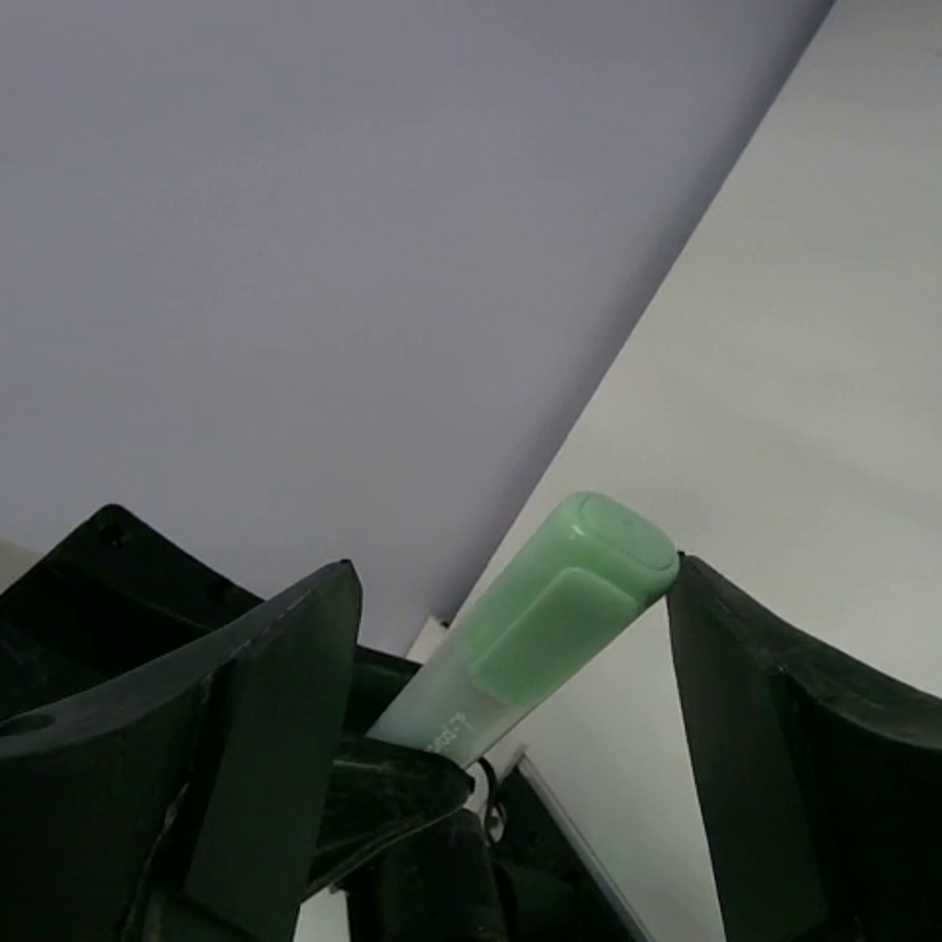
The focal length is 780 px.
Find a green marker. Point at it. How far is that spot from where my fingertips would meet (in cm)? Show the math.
Where the fingertips would meet: at (512, 577), depth ≈ 14.9 cm
Green marker: at (599, 564), depth ≈ 12.1 cm
Ahead = object depth - fingertip depth = 12.1 - 14.9 = -2.8 cm
Right of the fingertips ≈ 1.4 cm
Down from the fingertips ≈ -0.6 cm
Straight-line distance = sqrt(ahead^2 + right^2 + down^2) = sqrt((-2.8)^2 + 1.4^2 + (-0.6)^2) = 3.2 cm
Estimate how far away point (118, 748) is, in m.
0.07
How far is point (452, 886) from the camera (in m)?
0.37
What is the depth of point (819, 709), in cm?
7.8
